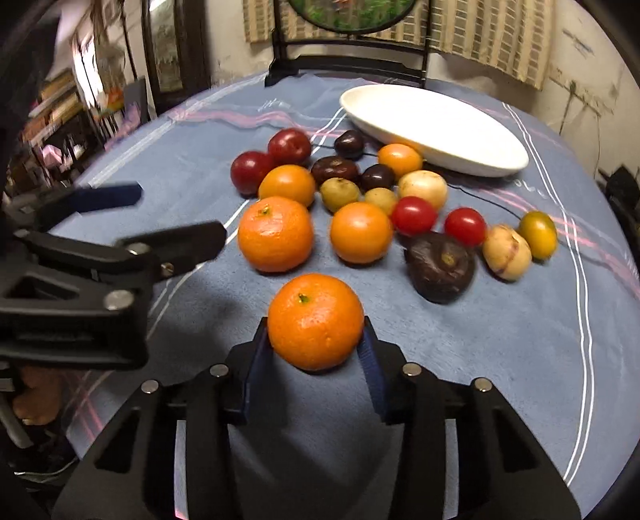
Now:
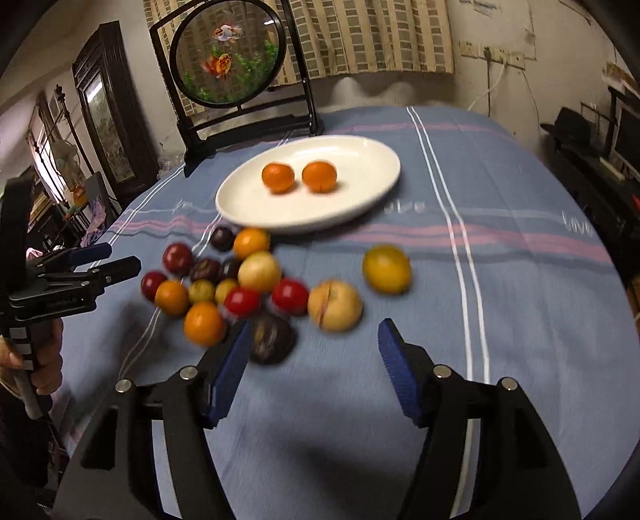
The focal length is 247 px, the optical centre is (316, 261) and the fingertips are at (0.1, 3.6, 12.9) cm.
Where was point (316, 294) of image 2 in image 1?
[501, 234]
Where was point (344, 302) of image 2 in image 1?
[527, 252]
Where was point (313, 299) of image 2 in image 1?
[501, 240]
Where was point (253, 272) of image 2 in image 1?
[429, 187]
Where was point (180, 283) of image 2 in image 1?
[306, 173]
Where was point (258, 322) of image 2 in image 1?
[443, 244]
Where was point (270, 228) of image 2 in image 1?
[421, 151]
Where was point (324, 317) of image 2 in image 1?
[511, 261]
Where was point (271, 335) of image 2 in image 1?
[465, 263]
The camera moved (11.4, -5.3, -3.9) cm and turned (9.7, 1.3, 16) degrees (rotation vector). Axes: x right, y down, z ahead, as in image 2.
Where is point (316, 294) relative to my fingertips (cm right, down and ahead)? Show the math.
Match in image 1: (501, 234)
Lens distortion: too large to triangulate
Depth by eye ≈ 17.7 cm
Right of the camera = (x - centre x) · depth / focal length = (316 - 316) · 17.7 / 247 = 0.0 cm
Down from the camera = (y - centre y) · depth / focal length = (294 - 261) · 17.7 / 247 = 2.4 cm
Offset = (right, down, depth) - fingertips = (0.0, 2.4, 17.7) - (0.1, 3.6, 12.9) = (-0.1, -1.2, 4.8) cm
Would closing now pinch that exact spot? no
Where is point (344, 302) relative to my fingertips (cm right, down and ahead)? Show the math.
Match in image 1: (527, 252)
Lens distortion: too large to triangulate
Depth by eye ≈ 16.7 cm
Right of the camera = (x - centre x) · depth / focal length = (344 - 316) · 16.7 / 247 = 1.9 cm
Down from the camera = (y - centre y) · depth / focal length = (302 - 261) · 16.7 / 247 = 2.8 cm
Offset = (right, down, depth) - fingertips = (1.9, 2.8, 16.7) - (0.1, 3.6, 12.9) = (1.8, -0.8, 3.8) cm
Would closing now pinch that exact spot? no
